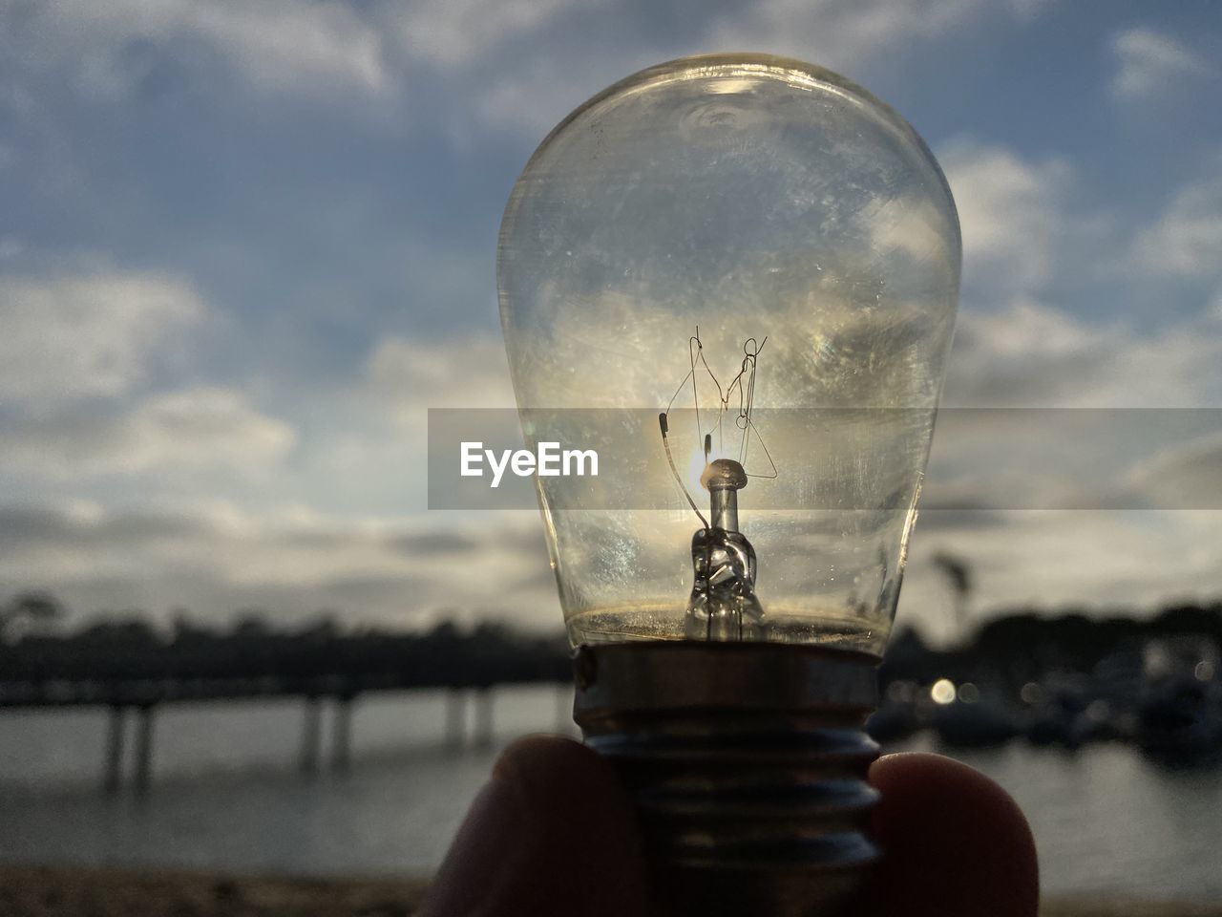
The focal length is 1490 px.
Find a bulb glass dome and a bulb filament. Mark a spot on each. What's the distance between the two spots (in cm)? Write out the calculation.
Bulb glass dome: at (743, 334), depth ≈ 14.5 cm
Bulb filament: at (724, 483), depth ≈ 14.6 cm
Offset in the image plane ≈ 1.5 cm
Depth offset = 14.6 − 14.5 = 0.1 cm
Total distance = √(offset in the image plane² + depth offset²) = √(1.5² + 0.1²) = 1.5 cm
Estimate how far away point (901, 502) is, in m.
0.146
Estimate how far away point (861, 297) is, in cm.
14.4
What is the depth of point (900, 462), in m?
0.145
